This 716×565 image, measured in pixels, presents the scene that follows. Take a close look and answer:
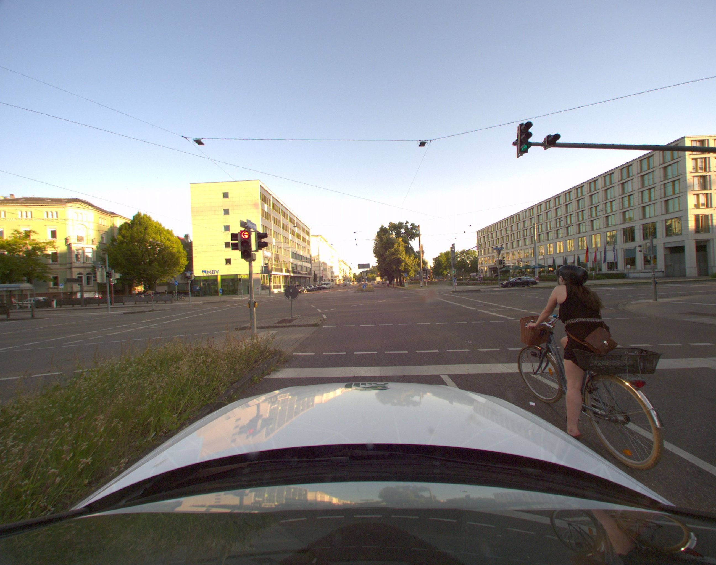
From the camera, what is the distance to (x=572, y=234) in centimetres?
6873

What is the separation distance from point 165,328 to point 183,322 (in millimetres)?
1714

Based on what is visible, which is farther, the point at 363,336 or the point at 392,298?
the point at 392,298

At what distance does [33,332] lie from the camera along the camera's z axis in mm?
12955

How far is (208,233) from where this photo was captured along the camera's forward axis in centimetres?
5360

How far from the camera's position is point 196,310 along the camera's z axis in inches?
775

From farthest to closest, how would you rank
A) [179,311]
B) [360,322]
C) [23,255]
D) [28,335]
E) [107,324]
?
1. [23,255]
2. [179,311]
3. [107,324]
4. [28,335]
5. [360,322]

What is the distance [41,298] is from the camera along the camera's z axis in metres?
37.3

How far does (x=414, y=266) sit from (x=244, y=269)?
36.8 metres

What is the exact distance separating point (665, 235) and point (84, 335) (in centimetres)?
7537

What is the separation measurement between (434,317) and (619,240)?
68051 millimetres

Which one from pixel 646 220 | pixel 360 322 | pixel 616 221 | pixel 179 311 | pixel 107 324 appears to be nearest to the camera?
pixel 360 322

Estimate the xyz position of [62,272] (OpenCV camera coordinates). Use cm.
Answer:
(-4920, -138, 4386)

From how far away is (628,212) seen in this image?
178 ft

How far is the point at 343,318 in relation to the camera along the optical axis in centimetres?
1180

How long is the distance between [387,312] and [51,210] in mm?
61375

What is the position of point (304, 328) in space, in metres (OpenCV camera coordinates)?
(-2.05, 1.65, 9.41)

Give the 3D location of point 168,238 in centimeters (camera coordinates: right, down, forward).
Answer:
(-3581, -775, 4939)

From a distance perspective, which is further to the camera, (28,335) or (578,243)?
(578,243)

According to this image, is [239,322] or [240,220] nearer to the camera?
[240,220]

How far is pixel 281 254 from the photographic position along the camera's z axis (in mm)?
66532

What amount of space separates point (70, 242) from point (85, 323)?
4381 centimetres

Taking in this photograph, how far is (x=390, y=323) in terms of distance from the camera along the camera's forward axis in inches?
396
